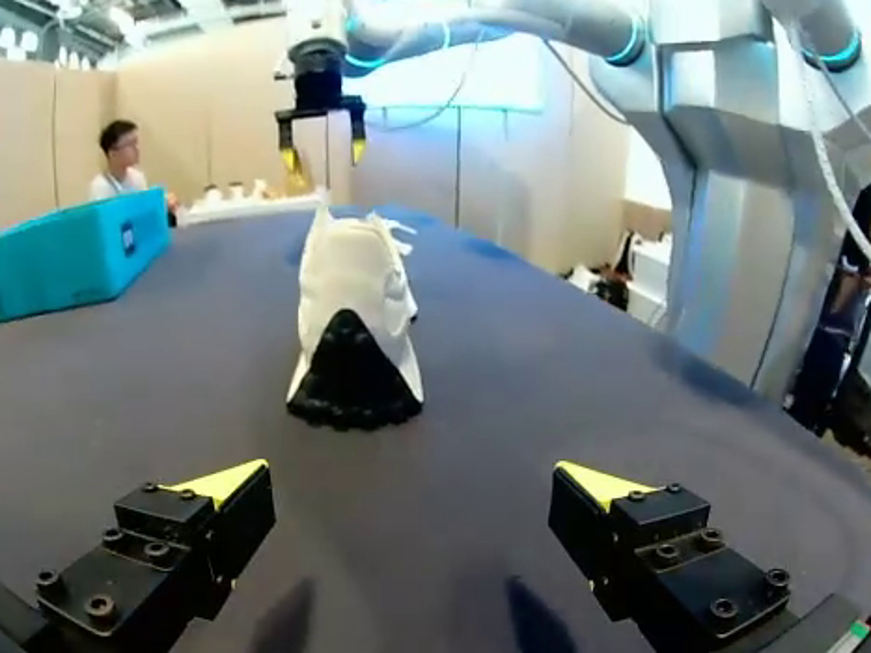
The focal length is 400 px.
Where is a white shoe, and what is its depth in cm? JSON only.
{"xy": [357, 379], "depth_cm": 23.1}
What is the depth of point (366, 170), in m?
2.302
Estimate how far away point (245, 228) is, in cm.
89.5
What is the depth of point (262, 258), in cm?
63.1
